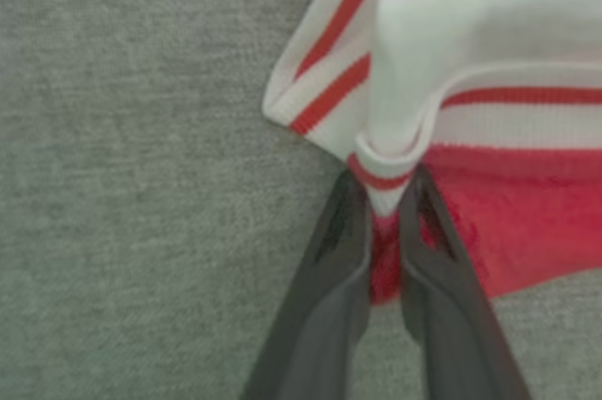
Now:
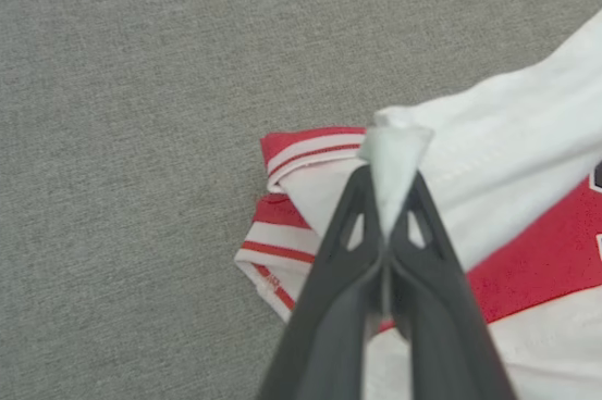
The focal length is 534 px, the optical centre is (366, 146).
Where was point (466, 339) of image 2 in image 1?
on the gripper
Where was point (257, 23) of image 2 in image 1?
out of view
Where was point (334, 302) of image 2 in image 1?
on the gripper
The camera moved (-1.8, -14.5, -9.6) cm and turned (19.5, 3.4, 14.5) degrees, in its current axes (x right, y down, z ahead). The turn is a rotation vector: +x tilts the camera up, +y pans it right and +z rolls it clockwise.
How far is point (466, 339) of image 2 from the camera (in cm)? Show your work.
Same point in image 1: it moves with the camera, so can't triangulate
Depth ≈ 6.8 cm
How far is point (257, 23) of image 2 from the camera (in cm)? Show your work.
Same point in image 1: out of view, so can't triangulate
Depth ≈ 25.8 cm
